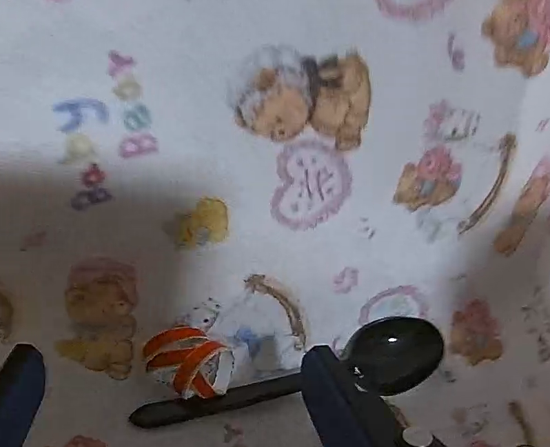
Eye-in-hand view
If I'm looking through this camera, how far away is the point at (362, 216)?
13.4 cm
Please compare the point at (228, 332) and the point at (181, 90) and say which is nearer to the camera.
the point at (181, 90)
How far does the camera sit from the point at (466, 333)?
16.8 cm
